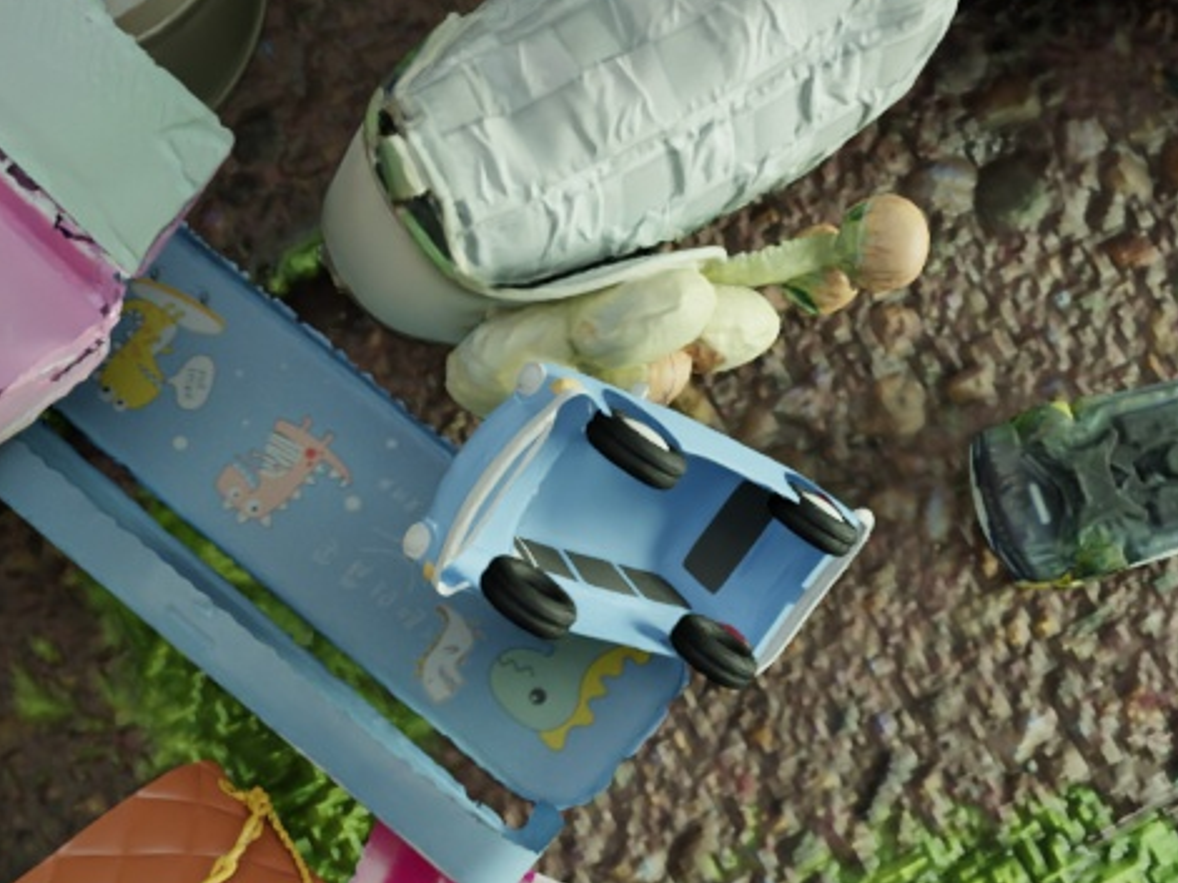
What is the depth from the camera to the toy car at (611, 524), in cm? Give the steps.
Edges: (453, 459), (812, 613)
Actual span across the view: about 9.5 cm
Span in the image = sqrt((812 - 453)^2 + (613 - 459)^2) = 391 px
Focal length: about 2300 px
Depth = focal length * actual span / span in the image = 2300 * 9.5 / 391 = 55.9 cm
